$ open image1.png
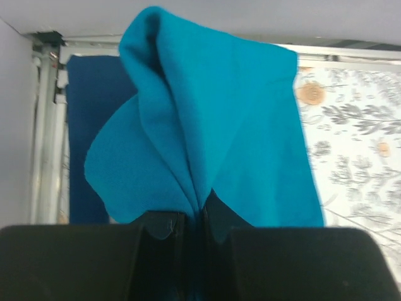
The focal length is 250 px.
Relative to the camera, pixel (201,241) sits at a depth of 9.0cm.
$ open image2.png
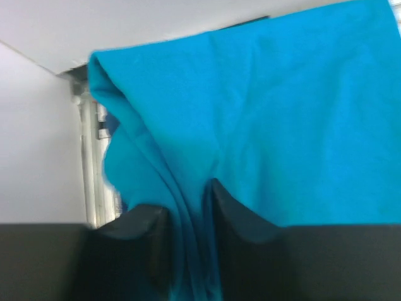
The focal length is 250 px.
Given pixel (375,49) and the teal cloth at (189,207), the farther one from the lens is pixel (375,49).
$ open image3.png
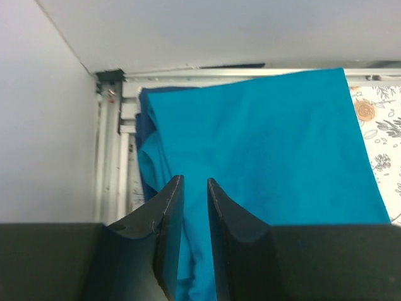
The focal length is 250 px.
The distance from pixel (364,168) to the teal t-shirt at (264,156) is 10.1cm.
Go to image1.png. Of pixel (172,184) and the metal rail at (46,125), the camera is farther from the metal rail at (46,125).
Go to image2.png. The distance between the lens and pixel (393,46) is 18.8cm.
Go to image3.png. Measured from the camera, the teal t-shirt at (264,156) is 23.5cm away.
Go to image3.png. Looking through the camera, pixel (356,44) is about 30.5cm away.
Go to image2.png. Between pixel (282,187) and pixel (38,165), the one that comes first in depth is pixel (282,187).
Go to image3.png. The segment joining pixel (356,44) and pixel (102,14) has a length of 29.2cm.
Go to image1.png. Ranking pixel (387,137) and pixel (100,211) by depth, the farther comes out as pixel (387,137).
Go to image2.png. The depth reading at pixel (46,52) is 22.7cm.
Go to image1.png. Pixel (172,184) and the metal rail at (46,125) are 26.5cm apart.
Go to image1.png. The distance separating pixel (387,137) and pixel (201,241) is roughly 30.5cm.
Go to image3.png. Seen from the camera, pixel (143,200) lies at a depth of 26.9cm.
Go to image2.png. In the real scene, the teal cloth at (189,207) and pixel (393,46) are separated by 19.7cm, point to point.
